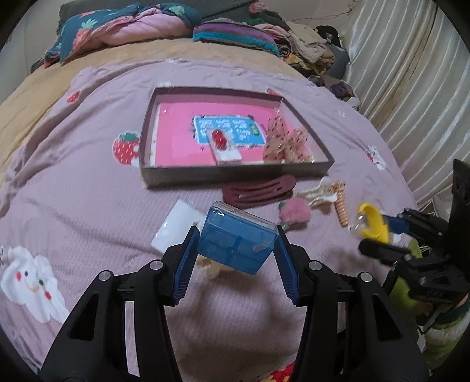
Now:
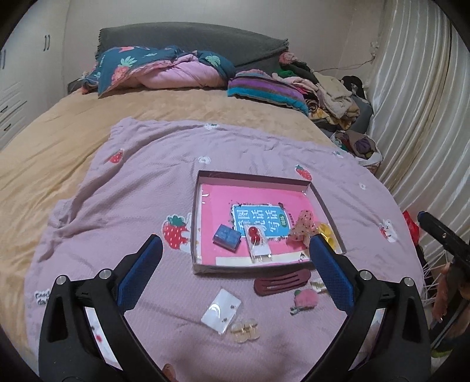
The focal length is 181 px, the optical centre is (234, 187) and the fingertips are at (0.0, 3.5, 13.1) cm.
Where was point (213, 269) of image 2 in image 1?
[169, 176]
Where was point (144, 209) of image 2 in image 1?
[96, 132]
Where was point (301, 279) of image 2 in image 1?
[285, 187]
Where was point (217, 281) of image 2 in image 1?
[175, 193]
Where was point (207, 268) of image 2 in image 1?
[160, 175]
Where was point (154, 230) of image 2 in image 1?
[104, 150]
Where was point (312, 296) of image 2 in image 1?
[302, 205]
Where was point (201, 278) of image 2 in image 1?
[155, 192]
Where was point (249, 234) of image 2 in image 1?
[213, 139]
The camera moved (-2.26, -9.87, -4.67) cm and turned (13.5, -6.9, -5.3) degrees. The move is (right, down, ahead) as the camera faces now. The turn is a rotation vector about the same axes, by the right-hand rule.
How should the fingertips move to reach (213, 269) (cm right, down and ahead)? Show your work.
Same point in image 1: (169, 176)
Lens distortion: too large to triangulate
Estimated depth: about 25.7 cm
Right of the camera: about -3.2 cm
Down from the camera: about 12.5 cm
From the fingertips = (right, down, depth) - fingertips = (-3.2, 12.5, 25.7) - (0.0, 3.5, 13.1) = (-3.2, 9.0, 12.6) cm
If I closed now, would that point be between the fingertips? no
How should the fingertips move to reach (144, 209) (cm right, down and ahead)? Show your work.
Same point in image 1: (96, 132)
Lens distortion: too large to triangulate
Estimated depth: about 32.7 cm
Right of the camera: about -18.0 cm
Down from the camera: about 4.3 cm
From the fingertips = (right, down, depth) - fingertips = (-18.0, 4.3, 32.7) - (0.0, 3.5, 13.1) = (-18.0, 0.8, 19.6) cm
If I closed now, would that point be between the fingertips? no
